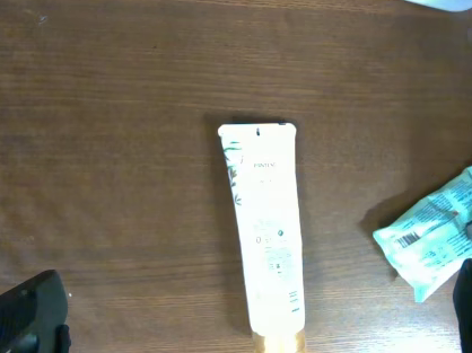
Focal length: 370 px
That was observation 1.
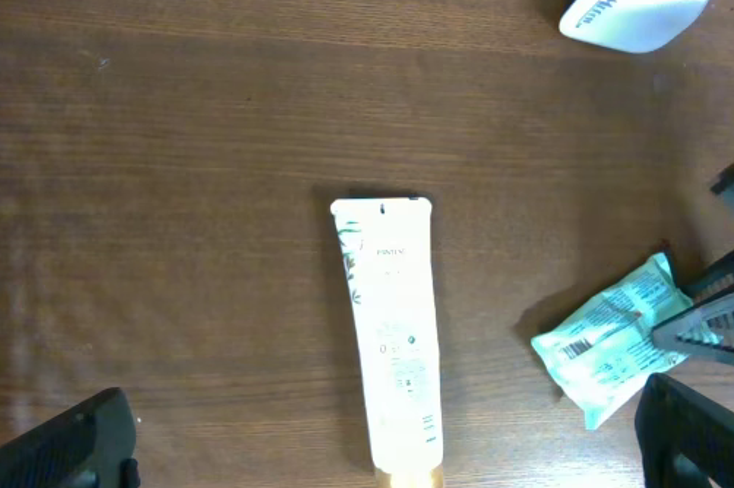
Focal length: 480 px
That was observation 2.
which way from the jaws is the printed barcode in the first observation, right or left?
right
